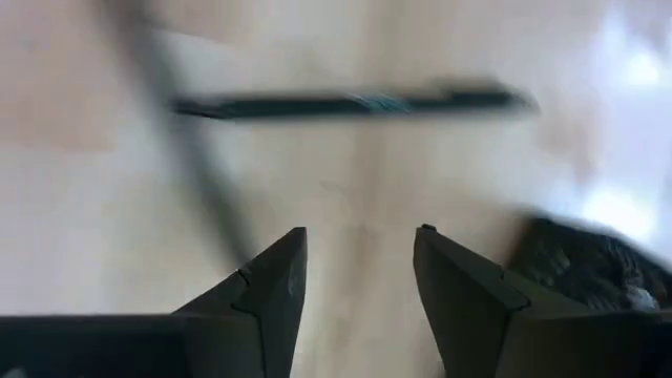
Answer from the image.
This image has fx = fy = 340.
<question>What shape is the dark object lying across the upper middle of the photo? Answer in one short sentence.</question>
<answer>It is long, thin and straight, like a stick.</answer>
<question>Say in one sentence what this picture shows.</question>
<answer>A blurry view past two black gripper fingers shows a dark pen-like object on a light wood-colored surface, with a blurred gray strip on the left and a black object at the lower right.</answer>
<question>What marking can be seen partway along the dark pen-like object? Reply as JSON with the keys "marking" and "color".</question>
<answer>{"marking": "a small blurry patch, too unclear to read", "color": "light teal"}</answer>
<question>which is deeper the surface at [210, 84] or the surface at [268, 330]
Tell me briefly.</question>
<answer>The surface at [210, 84], I'd say.</answer>
